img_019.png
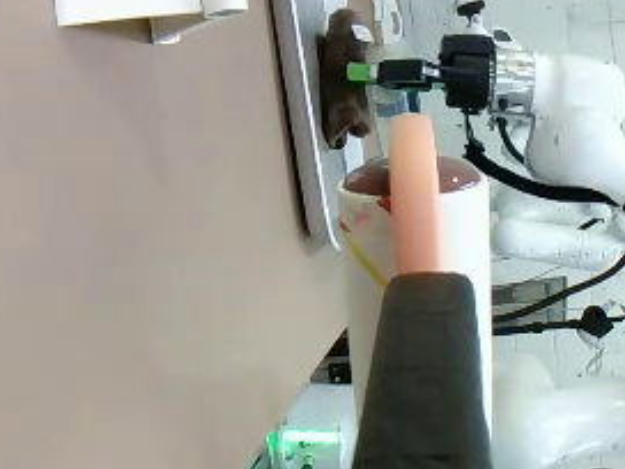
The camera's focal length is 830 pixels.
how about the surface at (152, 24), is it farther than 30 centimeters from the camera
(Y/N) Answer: Y
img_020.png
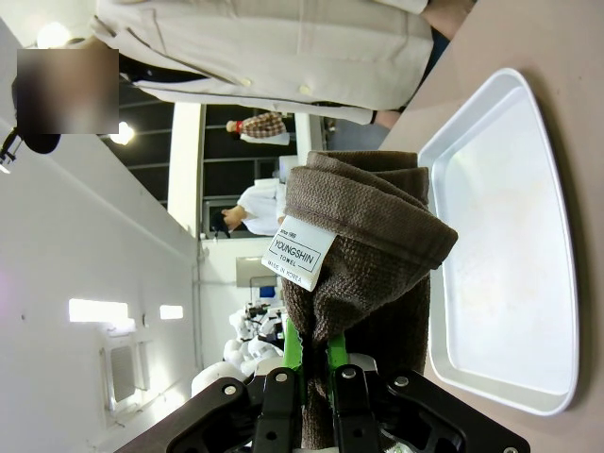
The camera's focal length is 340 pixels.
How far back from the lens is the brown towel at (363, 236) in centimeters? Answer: That's 10.8 centimeters.
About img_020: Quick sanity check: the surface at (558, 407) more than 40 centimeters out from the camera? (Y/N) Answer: N
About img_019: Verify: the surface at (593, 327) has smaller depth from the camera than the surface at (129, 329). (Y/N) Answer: N
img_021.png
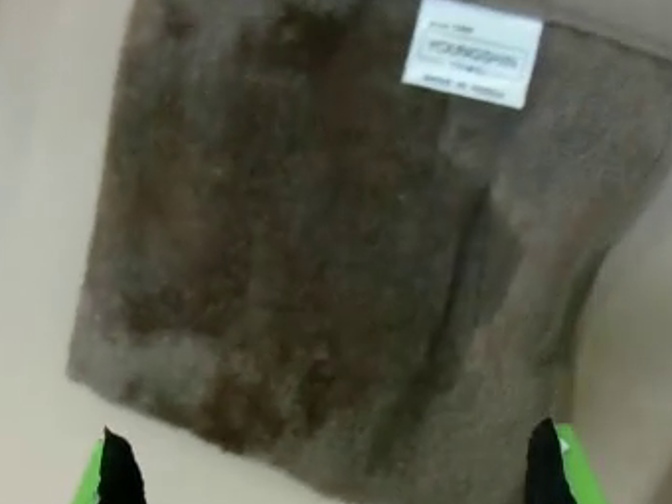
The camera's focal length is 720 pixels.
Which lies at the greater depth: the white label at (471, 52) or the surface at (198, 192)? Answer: The surface at (198, 192), it's more distant.
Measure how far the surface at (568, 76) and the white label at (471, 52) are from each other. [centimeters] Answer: About 2.5 centimeters apart.
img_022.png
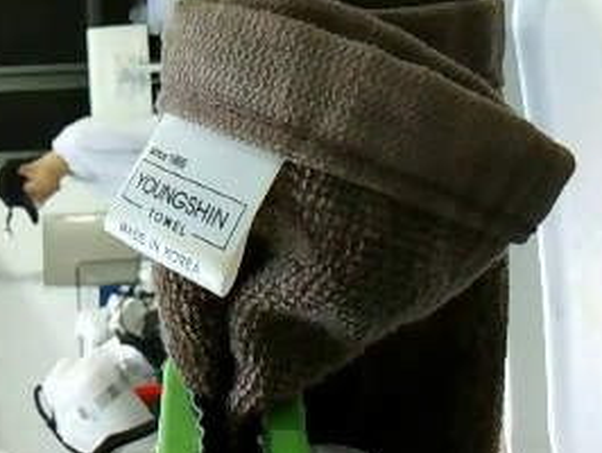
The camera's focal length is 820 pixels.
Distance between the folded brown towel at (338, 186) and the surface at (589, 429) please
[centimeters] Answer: ~42.1 centimeters
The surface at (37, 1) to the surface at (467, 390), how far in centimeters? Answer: roughly 544.2 centimeters
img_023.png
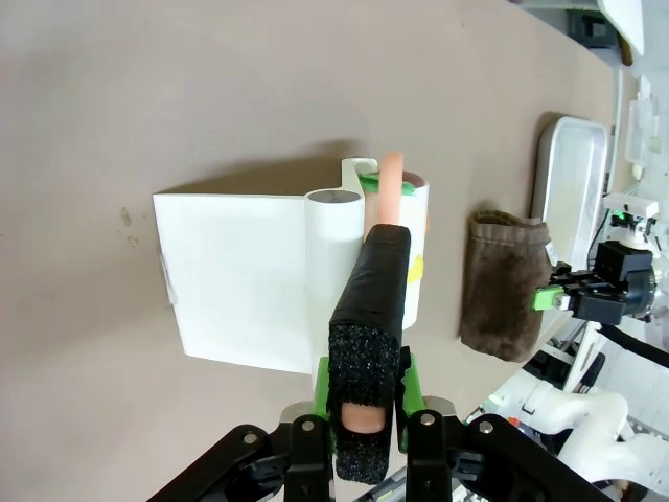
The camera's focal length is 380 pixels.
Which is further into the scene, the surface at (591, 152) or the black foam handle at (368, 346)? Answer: The surface at (591, 152).
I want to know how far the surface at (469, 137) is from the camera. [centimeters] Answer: Estimated at 33.2 centimeters.
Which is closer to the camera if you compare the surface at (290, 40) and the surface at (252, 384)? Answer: Looks like the surface at (290, 40).
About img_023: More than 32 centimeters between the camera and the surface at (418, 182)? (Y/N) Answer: N
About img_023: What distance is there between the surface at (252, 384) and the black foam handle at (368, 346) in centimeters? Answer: Somewhere around 19.8 centimeters.
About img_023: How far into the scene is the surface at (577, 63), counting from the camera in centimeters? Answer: It's roughly 45.2 centimeters from the lens.
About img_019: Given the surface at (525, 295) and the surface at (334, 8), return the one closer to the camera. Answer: That's the surface at (334, 8).
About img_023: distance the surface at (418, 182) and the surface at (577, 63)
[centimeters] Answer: Roughly 48.2 centimeters in a straight line.
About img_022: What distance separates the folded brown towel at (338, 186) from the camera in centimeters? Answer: Depth: 11.0 centimeters.
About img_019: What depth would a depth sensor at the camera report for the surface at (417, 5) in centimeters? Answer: Estimated at 393.7 centimeters.
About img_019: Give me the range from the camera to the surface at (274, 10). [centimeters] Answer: I'd estimate 85.5 centimeters.
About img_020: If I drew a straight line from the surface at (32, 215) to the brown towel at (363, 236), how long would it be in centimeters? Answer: Best guess: 235.6 centimeters.
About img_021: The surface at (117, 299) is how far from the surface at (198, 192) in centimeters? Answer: The distance is about 4.4 centimeters.
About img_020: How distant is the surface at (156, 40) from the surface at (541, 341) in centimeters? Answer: approx 73.2 centimeters
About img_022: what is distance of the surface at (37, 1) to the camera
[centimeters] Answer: About 507.2 centimeters from the camera.
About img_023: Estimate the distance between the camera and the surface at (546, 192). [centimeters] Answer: The depth is 41.9 centimeters.
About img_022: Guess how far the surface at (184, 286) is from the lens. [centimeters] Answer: 11.9 centimeters or so.
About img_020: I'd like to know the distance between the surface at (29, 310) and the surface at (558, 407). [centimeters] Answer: The distance is about 234.7 centimeters.
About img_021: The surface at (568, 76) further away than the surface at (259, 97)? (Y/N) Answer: N
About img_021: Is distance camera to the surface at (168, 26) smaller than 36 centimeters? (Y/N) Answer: Y
